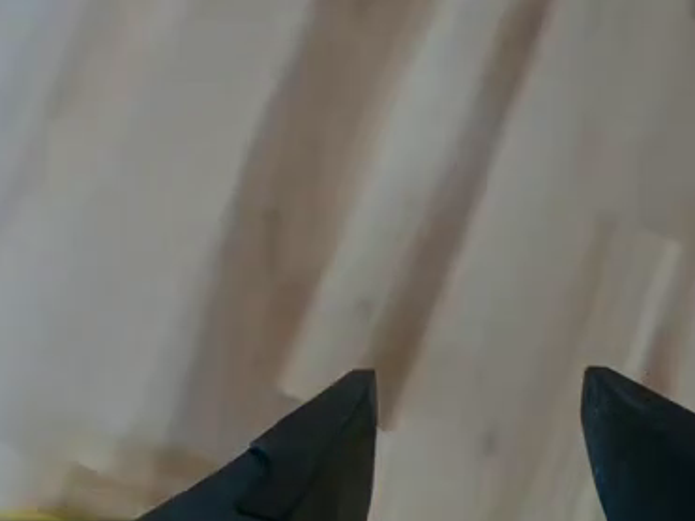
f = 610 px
1. Guess how far pixel (182, 403) is from the lens. I need it in centimeters. Leave out the unit.
22.6
2. I want to know how far pixel (154, 141) is from the camera. I need it in centimeters. Leave out the unit.
23.5
3. what depth is pixel (587, 184) at
I need it in centimeters. Leave out the unit.
23.8
